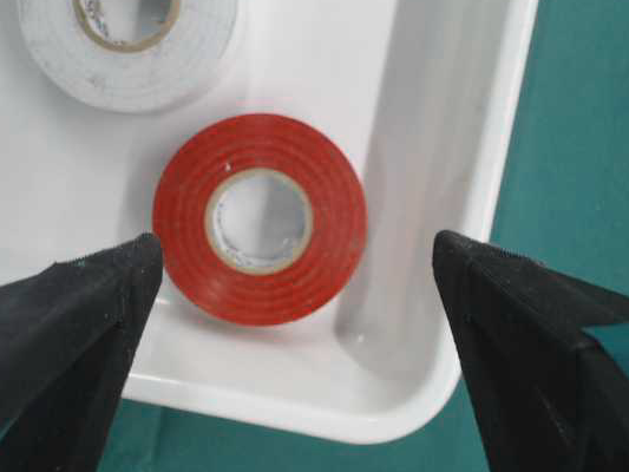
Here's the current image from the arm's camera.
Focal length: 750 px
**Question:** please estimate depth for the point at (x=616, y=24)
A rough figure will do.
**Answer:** 27 cm

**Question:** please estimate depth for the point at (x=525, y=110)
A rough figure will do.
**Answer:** 27 cm

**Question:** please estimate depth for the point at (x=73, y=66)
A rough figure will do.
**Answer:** 25 cm

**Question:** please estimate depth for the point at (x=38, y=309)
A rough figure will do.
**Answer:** 11 cm

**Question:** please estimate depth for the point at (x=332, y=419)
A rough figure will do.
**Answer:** 24 cm

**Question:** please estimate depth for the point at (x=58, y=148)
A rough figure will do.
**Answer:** 27 cm

